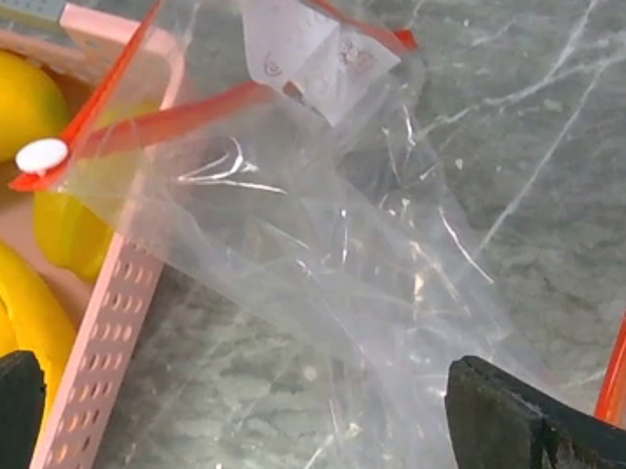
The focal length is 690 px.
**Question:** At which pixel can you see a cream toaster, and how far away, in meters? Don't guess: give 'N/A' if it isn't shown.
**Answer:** N/A

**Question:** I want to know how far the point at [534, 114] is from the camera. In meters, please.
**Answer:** The point at [534, 114] lies at roughly 0.358 meters from the camera.

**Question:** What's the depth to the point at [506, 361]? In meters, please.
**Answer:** The camera sees the point at [506, 361] at a depth of 0.338 meters.

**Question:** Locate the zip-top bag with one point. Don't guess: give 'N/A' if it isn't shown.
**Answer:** [344, 236]

